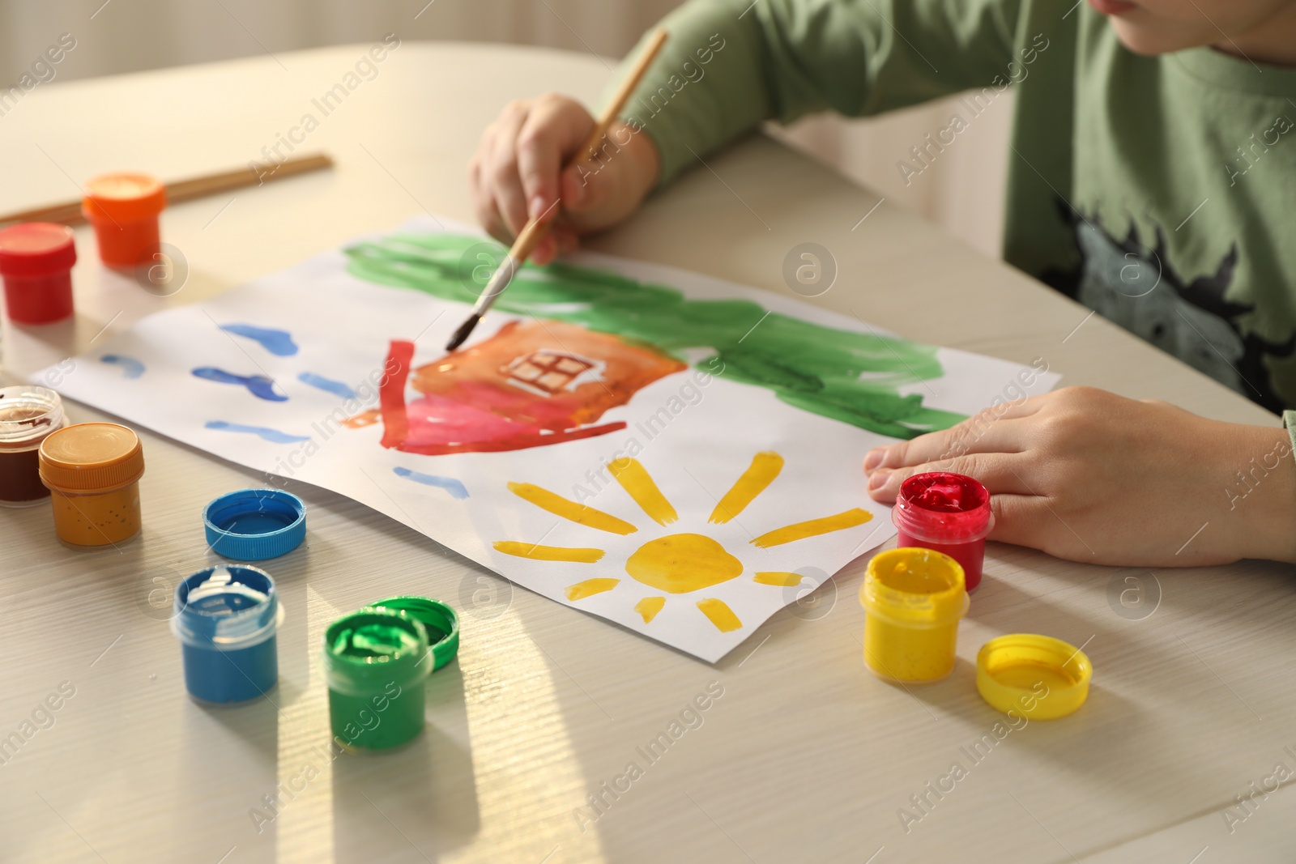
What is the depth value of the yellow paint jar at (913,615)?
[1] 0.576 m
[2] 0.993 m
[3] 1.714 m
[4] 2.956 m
1
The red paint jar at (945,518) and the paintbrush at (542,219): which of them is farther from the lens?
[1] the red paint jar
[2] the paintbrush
2
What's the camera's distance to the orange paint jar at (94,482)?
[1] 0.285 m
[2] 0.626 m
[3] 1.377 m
2
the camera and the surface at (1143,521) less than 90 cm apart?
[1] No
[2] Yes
2
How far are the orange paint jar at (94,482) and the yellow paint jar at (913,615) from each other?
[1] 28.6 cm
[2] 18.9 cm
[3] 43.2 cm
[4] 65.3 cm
1
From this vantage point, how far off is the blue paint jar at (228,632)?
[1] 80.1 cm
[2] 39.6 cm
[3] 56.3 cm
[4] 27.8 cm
3
